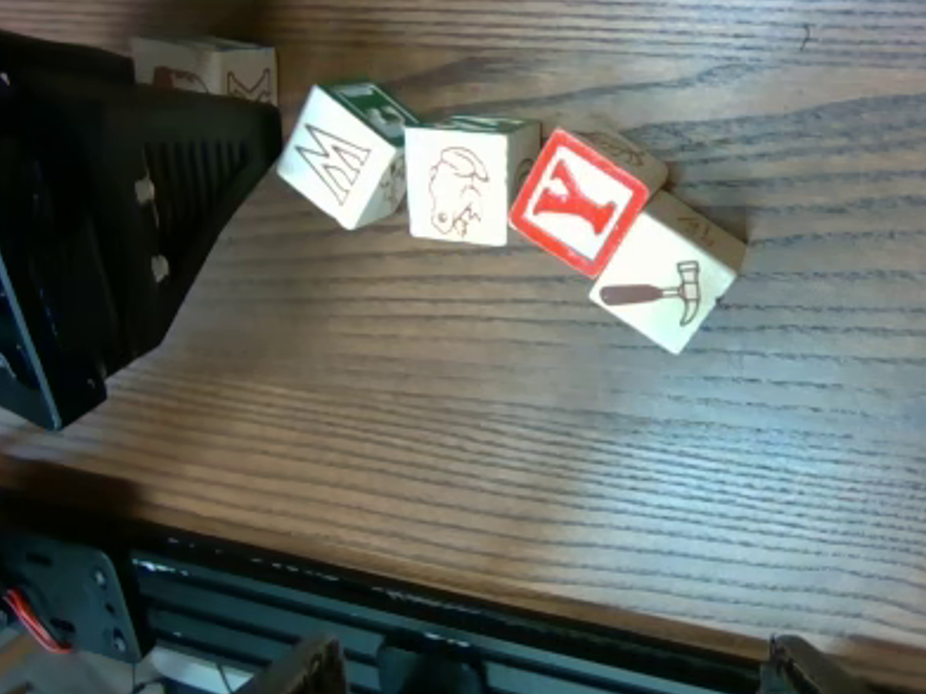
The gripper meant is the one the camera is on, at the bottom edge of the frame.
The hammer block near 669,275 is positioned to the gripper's right.
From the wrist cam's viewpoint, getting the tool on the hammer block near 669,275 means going up.
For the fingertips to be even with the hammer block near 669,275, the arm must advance 12.7 cm.
